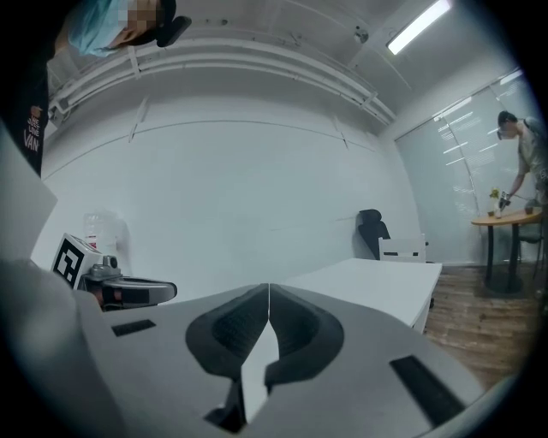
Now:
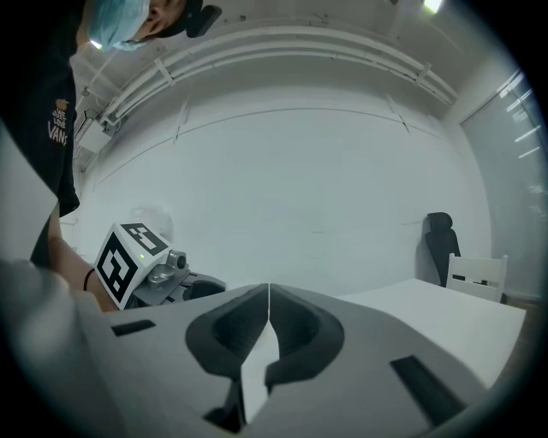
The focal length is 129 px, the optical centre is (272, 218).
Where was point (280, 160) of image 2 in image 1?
[239, 168]
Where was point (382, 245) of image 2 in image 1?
[324, 237]
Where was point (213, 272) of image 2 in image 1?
[179, 278]
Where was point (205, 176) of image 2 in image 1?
[164, 180]
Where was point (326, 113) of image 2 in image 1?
[280, 129]
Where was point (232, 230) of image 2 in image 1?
[195, 234]
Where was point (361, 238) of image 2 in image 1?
[308, 233]
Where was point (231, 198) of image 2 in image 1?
[193, 202]
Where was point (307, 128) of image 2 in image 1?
[263, 142]
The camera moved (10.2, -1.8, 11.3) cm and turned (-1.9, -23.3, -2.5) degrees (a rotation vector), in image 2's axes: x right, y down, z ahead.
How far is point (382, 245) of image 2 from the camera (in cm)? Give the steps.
In image 1: (324, 237)
Lens distortion: too large to triangulate
Depth by eye ~ 73.8 cm
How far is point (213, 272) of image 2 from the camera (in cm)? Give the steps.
In image 1: (179, 278)
Lens distortion: too large to triangulate
Depth by eye ~ 82.0 cm
